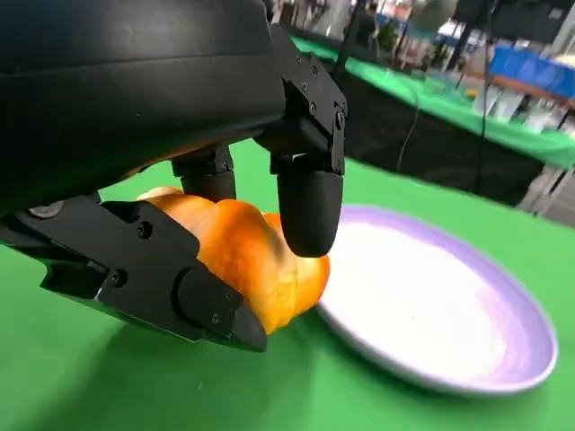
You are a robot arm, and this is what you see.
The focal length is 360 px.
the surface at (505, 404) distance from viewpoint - 21.5 centimetres.
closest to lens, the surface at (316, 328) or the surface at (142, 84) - The surface at (142, 84).
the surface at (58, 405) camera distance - 14.8 centimetres.
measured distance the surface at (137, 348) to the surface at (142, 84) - 16.0 centimetres.
